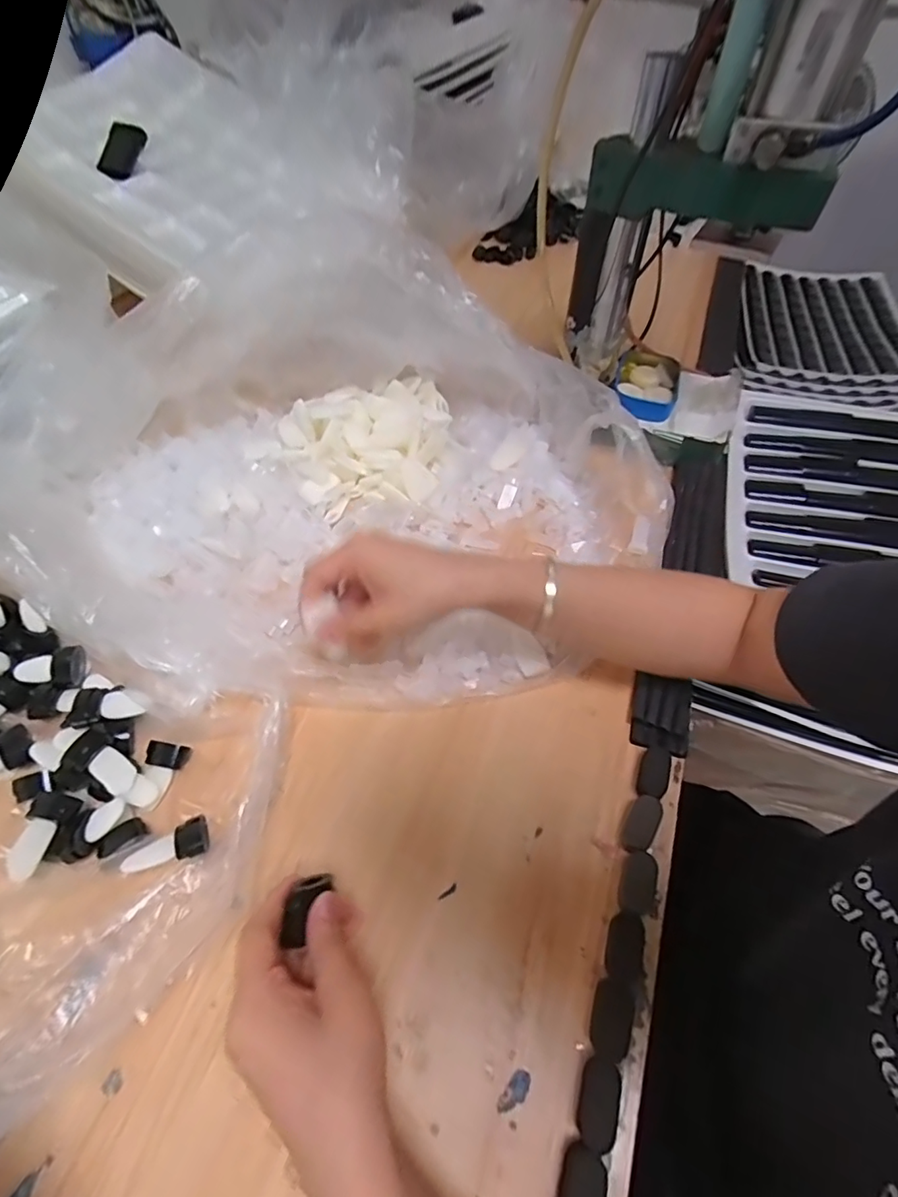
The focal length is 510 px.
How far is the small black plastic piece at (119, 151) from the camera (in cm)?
68.1
